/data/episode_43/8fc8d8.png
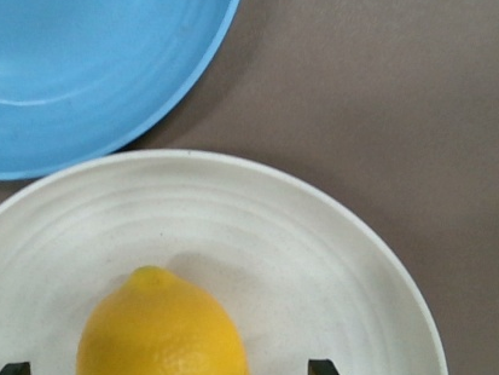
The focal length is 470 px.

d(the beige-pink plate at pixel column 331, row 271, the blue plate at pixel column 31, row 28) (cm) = 16
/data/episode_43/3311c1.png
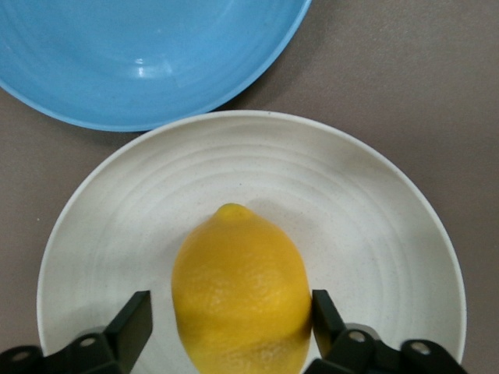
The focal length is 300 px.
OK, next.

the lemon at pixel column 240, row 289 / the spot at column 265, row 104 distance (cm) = 10
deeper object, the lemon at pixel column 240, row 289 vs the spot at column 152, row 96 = spot at column 152, row 96
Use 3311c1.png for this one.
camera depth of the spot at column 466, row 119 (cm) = 17
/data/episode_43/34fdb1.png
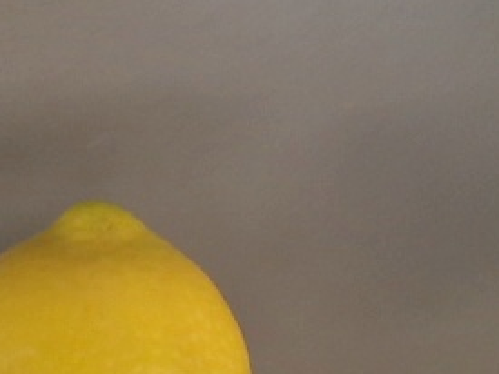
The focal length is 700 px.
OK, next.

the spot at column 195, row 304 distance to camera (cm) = 14
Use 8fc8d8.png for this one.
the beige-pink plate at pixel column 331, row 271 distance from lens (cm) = 20
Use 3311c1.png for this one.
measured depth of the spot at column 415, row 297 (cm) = 16
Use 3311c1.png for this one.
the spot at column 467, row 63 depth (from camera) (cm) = 16
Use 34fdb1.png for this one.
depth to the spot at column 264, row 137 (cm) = 29
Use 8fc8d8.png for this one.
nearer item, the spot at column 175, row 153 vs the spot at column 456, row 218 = spot at column 175, row 153
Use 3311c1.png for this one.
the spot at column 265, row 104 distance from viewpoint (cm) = 17
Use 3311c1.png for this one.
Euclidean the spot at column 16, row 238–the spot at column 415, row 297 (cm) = 24
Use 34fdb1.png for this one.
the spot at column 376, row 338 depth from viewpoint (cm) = 31
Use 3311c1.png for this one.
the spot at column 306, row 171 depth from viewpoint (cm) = 16
